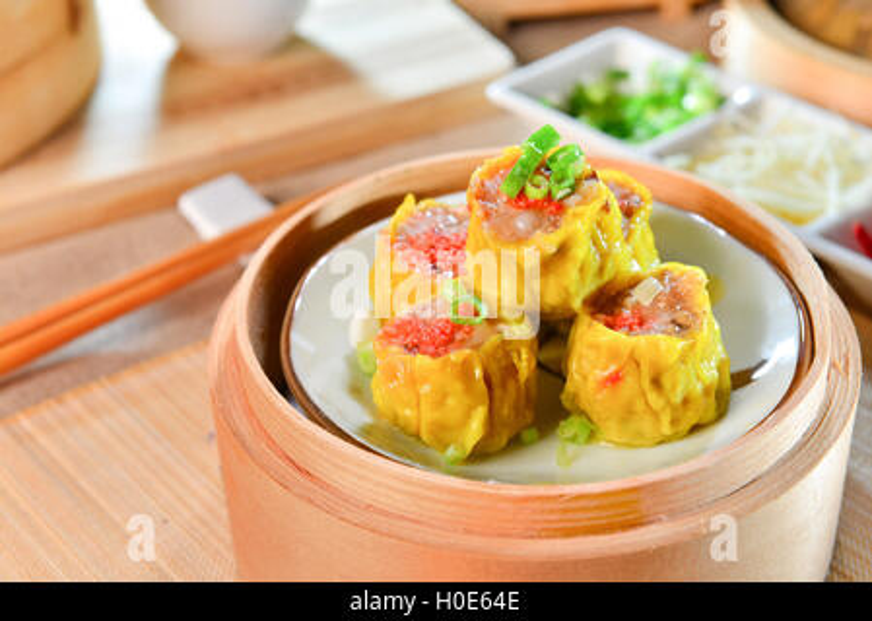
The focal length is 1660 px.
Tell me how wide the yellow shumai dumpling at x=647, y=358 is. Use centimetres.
4.2
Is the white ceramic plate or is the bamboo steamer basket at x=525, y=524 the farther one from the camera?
white ceramic plate
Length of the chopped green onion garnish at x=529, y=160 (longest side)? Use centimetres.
2.1
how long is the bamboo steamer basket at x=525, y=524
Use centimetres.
15.7
